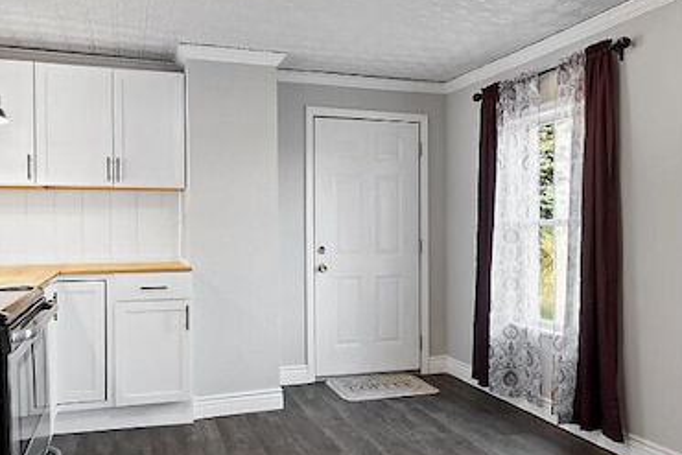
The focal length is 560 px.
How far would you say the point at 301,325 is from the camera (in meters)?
4.27

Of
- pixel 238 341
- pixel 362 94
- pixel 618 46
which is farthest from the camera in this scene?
pixel 362 94

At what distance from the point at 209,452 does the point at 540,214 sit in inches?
96.9

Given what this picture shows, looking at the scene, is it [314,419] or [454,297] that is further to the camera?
[454,297]

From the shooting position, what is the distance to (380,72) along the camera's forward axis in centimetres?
430

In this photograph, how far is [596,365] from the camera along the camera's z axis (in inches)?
124

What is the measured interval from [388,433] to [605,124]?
210 centimetres

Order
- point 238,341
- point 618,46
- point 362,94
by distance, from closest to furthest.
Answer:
point 618,46
point 238,341
point 362,94

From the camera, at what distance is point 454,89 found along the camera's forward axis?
180 inches

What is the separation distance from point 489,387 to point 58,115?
3.45 meters

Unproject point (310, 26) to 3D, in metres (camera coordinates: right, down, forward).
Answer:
(-0.19, -1.16, 3.21)

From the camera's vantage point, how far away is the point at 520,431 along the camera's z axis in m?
3.41

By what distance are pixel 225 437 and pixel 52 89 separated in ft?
7.79

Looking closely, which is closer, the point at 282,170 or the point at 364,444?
the point at 364,444

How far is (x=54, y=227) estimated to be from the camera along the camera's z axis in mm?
3594

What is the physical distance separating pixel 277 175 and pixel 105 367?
163cm

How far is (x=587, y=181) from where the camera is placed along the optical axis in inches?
125

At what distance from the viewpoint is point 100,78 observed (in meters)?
3.43

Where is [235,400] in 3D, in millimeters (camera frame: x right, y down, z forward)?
(-702, 1129, 3598)

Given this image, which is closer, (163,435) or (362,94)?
(163,435)

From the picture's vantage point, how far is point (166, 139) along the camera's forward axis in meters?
3.57

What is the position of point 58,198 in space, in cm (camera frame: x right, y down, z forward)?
(-191, -20, 360)

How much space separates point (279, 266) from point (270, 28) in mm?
1587
